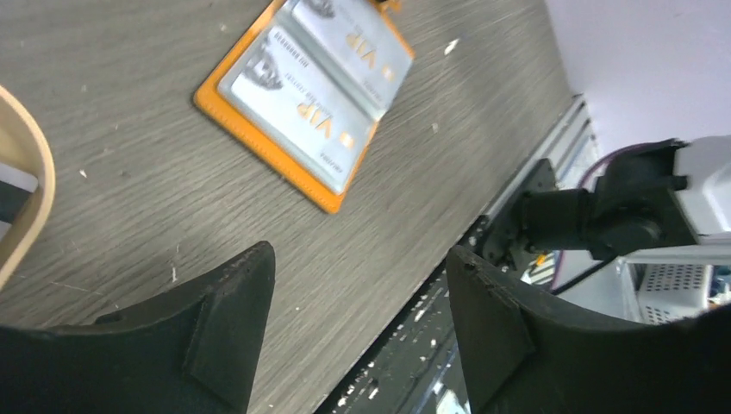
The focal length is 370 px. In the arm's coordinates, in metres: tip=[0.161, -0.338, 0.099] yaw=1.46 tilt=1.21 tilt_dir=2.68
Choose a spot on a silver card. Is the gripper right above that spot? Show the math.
Silver card: at (275, 85)
Spot straight below the gripper: (264, 262)
Error right in the image ≈ -0.008 m (measured in the arm's xy plane; from this camera angle, the point appears right of the landing spot)
Error up in the image ≈ 0.098 m
Image right, in the arm's axes = (cos(yaw), sin(yaw)) = (cos(1.46), sin(1.46)) = (0.111, 0.994)
Image up, in the arm's axes = (-sin(yaw), cos(yaw)) = (-0.994, 0.111)
Move = error right × image right + error up × image up = -0.008 × (0.111, 0.994) + 0.098 × (-0.994, 0.111) = (-0.098, 0.003) m
New position = tip + move = (0.161, -0.338) + (-0.098, 0.003) = (0.063, -0.335) m
Distance to move = √((-0.098)² + 0.003²) = 0.098 m
Lined up (within 0.02 m)? 0.098 ≥ 0.02, so no
